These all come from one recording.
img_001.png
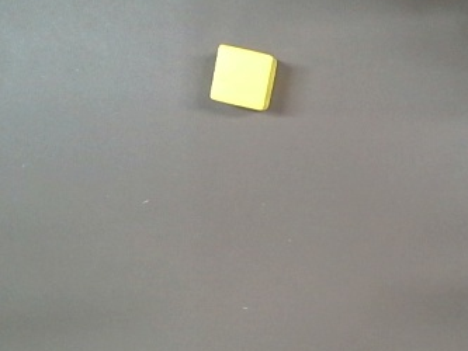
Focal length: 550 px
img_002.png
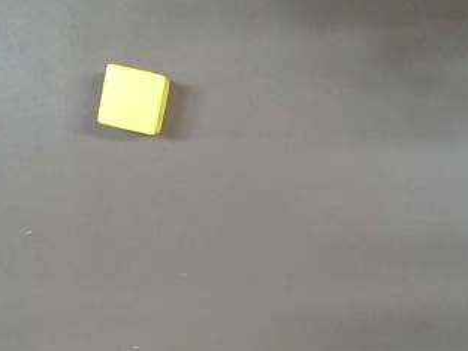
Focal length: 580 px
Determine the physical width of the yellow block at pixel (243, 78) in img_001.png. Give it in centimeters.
About 5.6 centimeters.

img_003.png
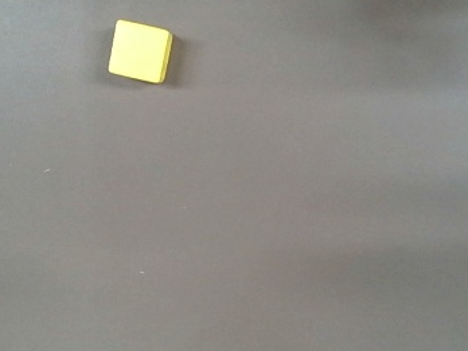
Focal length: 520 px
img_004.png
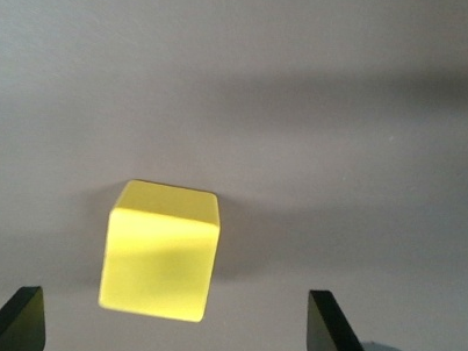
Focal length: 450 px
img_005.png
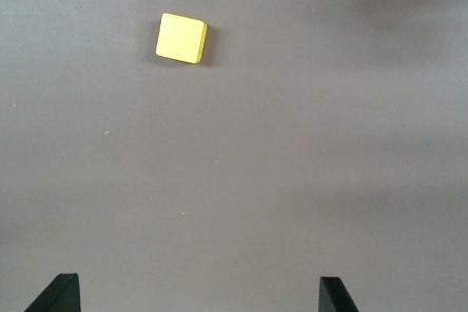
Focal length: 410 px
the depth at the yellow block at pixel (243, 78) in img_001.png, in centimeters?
Its depth is about 48.8 centimeters.

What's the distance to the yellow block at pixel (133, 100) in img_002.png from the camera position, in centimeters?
About 48.1 centimeters from the camera.

